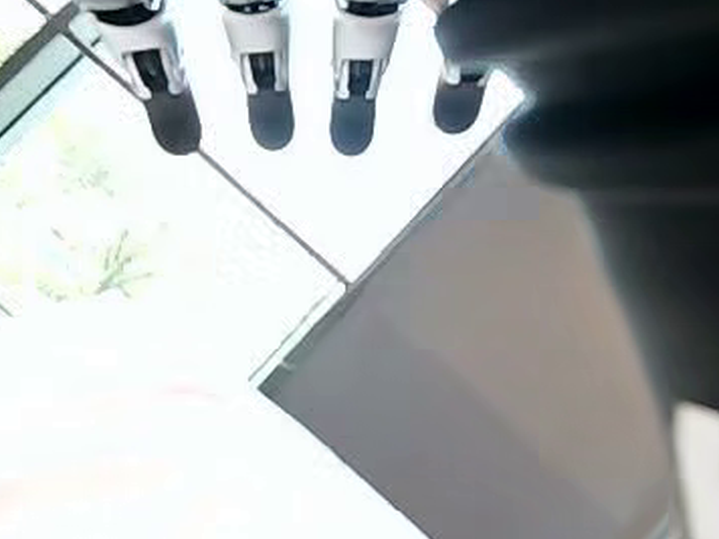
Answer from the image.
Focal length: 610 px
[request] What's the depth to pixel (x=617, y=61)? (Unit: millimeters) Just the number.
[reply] 61
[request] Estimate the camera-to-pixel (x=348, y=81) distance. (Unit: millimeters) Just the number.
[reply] 164
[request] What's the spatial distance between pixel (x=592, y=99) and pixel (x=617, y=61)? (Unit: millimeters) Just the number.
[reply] 5
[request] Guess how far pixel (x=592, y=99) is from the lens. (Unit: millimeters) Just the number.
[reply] 66
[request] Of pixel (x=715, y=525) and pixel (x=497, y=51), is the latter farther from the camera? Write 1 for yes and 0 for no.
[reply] 0
